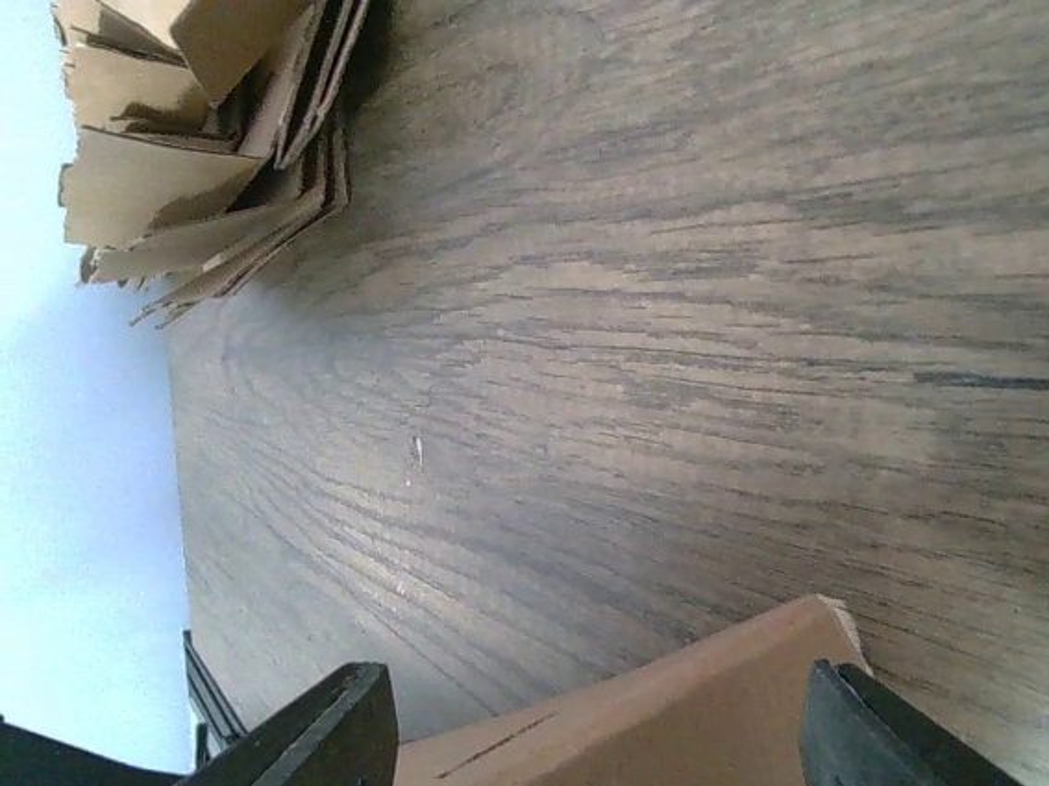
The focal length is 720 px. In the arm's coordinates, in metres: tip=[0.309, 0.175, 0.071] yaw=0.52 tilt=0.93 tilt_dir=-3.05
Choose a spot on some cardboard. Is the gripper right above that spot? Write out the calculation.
Cardboard: at (130, 185)
Going straight down, the gripper lands at: (666, 679)
Offset right in the image ≈ -0.284 m
Offset up in the image ≈ 0.120 m
Image right, in the arm's axes = (cos(yaw), sin(yaw)) = (cos(0.52), sin(0.52)) = (0.868, 0.497)
Image up, in the arm's axes = (-sin(yaw), cos(yaw)) = (-0.497, 0.868)
Move = offset right * image right + offset up * image up = -0.284 * (0.868, 0.497) + 0.120 * (-0.497, 0.868) = (-0.306, -0.037) m
New position = tip + move = (0.309, 0.175) + (-0.306, -0.037) = (0.003, 0.138) m
Length of the move = sqrt((-0.306)^2 + (-0.037)^2) = 0.308 m
Lined up (within 0.02 m)? 0.308 >= 0.02, so no
